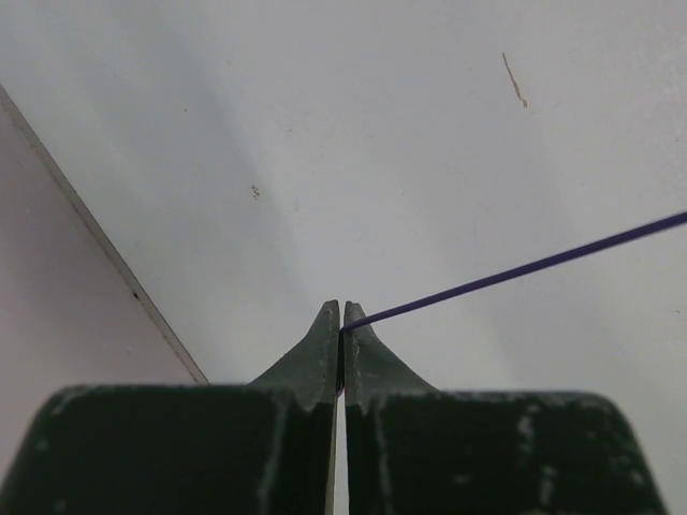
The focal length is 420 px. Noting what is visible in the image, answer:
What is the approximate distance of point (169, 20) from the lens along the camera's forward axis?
0.693ft

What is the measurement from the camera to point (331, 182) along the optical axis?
225 mm

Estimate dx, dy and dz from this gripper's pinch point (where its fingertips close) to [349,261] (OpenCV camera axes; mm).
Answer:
(3, -14, 89)

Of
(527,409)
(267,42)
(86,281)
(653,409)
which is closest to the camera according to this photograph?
(527,409)

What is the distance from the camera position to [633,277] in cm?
21.3

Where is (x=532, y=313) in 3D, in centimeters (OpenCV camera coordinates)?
(10.2, 3.3, 22.9)

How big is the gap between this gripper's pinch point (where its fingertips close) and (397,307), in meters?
0.099

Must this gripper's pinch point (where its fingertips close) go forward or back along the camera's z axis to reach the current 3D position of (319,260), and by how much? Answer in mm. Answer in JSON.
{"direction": "forward", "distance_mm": 93}

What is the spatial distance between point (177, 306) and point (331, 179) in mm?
136

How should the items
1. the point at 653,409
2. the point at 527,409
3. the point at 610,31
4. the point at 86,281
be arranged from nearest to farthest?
the point at 527,409, the point at 610,31, the point at 653,409, the point at 86,281

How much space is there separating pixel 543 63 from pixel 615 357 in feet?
0.527

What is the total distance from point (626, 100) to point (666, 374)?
15.0 cm

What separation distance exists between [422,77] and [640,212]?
12.4 centimetres

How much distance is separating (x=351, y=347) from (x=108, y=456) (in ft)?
0.238

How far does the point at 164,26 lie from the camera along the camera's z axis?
0.697ft

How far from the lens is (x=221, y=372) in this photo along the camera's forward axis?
0.287m

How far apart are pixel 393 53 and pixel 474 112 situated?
0.156 feet

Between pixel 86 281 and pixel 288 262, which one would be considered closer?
pixel 288 262

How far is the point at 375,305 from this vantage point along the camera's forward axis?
245 mm

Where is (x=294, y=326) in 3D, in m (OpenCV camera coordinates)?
(-0.032, 0.045, 0.261)

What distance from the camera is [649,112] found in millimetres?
186

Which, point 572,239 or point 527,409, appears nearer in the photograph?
point 527,409

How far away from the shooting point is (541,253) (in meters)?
0.217

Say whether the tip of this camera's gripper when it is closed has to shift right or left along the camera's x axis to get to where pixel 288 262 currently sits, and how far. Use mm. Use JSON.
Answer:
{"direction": "left", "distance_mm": 32}

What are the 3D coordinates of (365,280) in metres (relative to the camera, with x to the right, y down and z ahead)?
(0.011, 0.015, 0.241)

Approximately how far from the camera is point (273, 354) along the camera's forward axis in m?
0.272
